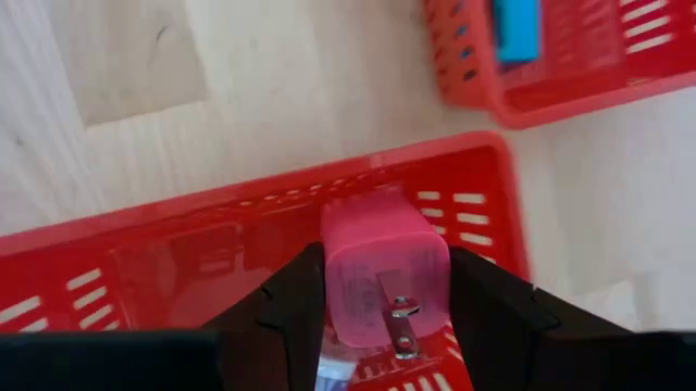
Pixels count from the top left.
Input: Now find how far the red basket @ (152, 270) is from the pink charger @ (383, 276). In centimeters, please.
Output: 9.9 centimeters
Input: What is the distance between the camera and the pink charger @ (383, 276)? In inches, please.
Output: 3.5 inches
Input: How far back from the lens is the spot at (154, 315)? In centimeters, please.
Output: 14.0 centimeters
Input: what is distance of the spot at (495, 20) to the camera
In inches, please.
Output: 4.6 inches
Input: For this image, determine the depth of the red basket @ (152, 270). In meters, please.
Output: 0.138 meters
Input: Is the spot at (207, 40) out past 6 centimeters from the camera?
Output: yes
